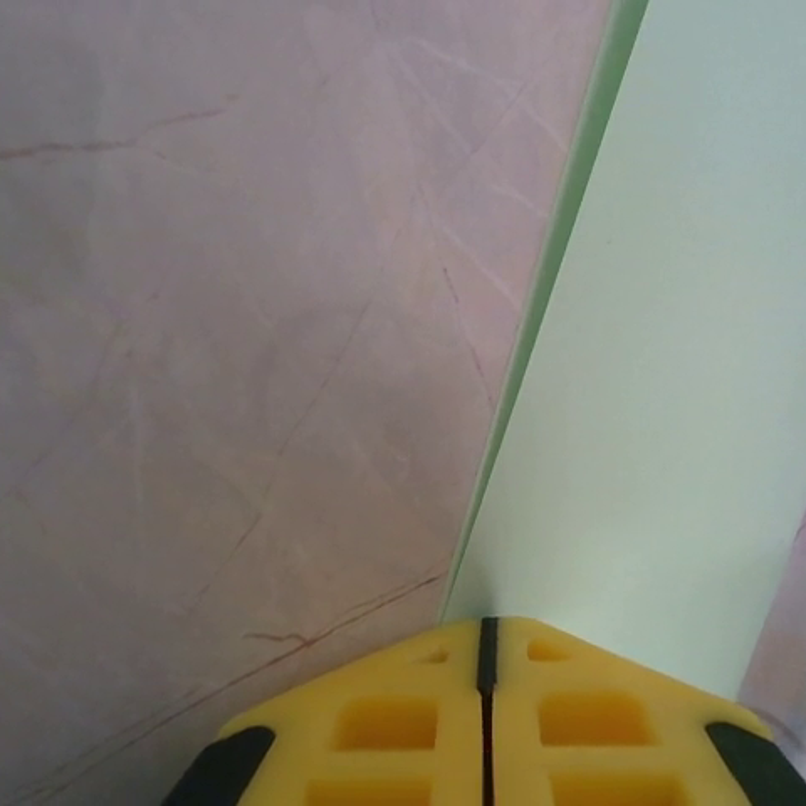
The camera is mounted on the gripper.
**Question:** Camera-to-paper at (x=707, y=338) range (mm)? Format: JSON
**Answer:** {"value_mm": 109}

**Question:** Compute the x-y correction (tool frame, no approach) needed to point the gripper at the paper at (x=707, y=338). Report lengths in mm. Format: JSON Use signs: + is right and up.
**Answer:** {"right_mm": 37, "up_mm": 35}

